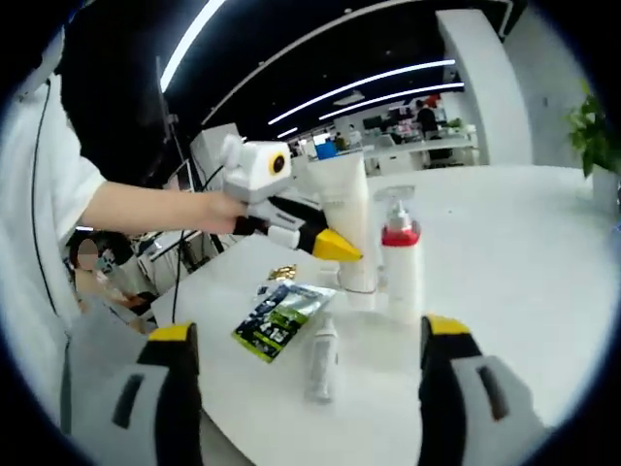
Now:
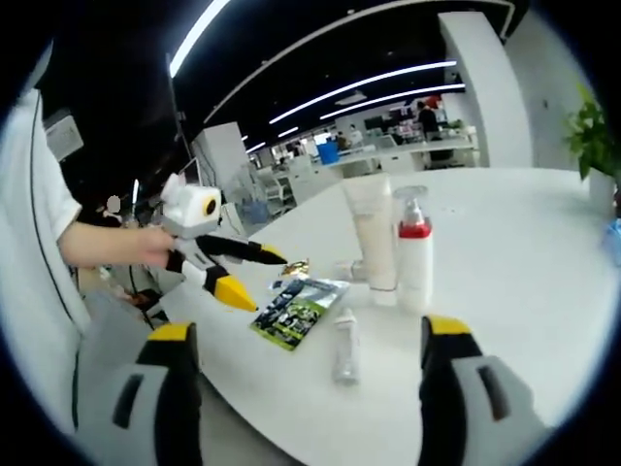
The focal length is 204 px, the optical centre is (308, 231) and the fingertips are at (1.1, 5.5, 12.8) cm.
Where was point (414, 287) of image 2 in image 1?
[401, 297]
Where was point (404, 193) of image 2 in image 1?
[388, 194]
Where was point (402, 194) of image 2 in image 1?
[385, 196]
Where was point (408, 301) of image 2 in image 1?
[395, 312]
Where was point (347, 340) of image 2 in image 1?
[325, 355]
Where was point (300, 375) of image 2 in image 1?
[277, 388]
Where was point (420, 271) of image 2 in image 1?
[407, 279]
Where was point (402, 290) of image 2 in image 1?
[387, 301]
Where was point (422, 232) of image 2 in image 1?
[409, 239]
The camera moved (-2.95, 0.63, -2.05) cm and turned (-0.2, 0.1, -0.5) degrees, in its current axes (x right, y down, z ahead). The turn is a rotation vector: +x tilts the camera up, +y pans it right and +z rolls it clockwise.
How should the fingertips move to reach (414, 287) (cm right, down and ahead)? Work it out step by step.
Match in image 1: (401, 297)
Lens distortion: too large to triangulate
Estimated depth ≈ 22.0 cm
Right of the camera ≈ 13.2 cm
Down from the camera ≈ 6.9 cm
Offset = (right, down, depth) - fingertips = (13.2, 6.9, 22.0) - (1.1, 5.5, 12.8) = (12.1, 1.4, 9.2) cm
Between the fingers? no
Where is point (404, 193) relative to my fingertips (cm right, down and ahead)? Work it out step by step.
Match in image 1: (388, 194)
Lens distortion: too large to triangulate
Estimated depth ≈ 20.1 cm
Right of the camera ≈ 10.4 cm
Down from the camera ≈ -4.2 cm
Offset = (right, down, depth) - fingertips = (10.4, -4.2, 20.1) - (1.1, 5.5, 12.8) = (9.3, -9.7, 7.3) cm
Between the fingers? no
